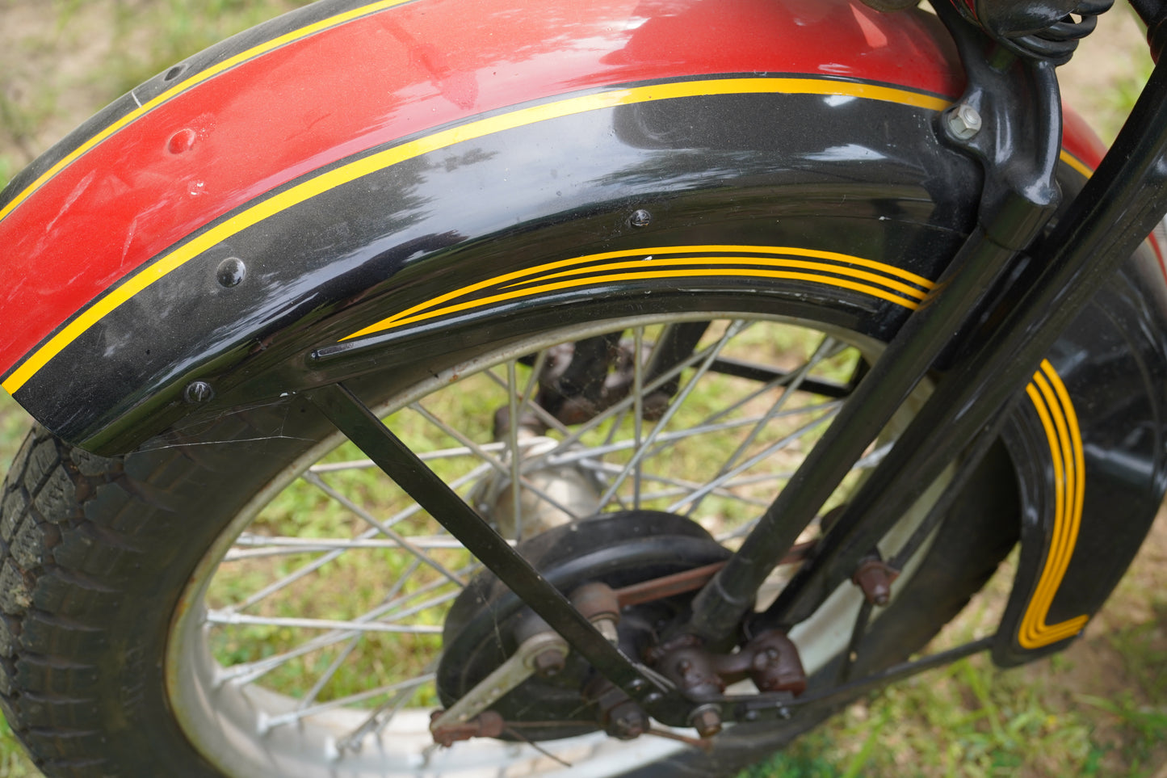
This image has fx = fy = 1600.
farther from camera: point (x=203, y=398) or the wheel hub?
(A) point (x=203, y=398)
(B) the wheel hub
B

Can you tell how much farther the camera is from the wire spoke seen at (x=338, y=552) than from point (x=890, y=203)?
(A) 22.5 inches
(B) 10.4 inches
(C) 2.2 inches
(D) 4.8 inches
B

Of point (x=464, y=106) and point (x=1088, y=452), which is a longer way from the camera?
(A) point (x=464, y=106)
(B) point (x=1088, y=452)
B

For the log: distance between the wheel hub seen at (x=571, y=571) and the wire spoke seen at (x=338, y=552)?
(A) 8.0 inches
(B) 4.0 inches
A

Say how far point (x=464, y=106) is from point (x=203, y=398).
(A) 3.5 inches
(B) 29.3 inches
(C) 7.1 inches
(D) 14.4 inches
C

